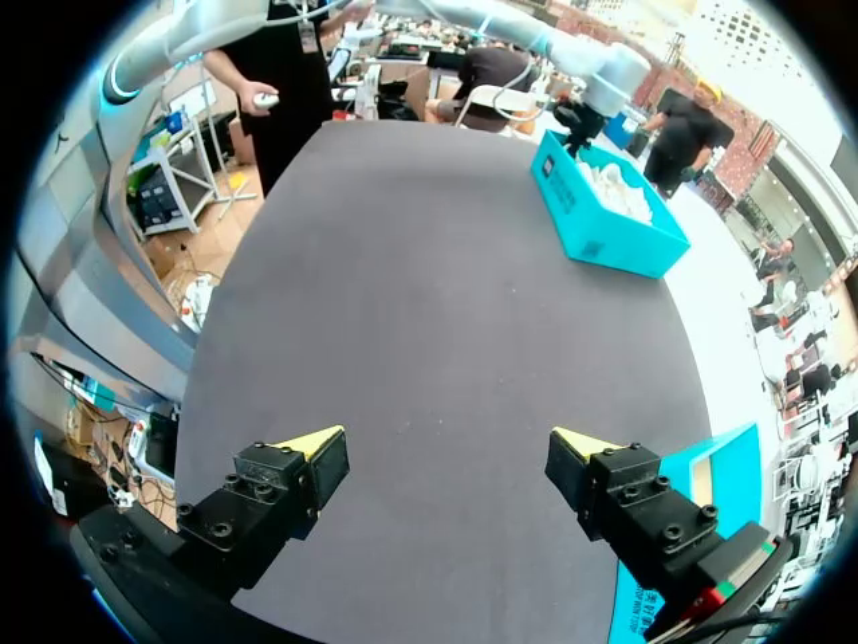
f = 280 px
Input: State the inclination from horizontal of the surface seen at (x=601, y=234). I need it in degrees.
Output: 90
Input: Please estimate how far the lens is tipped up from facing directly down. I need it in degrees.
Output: 30
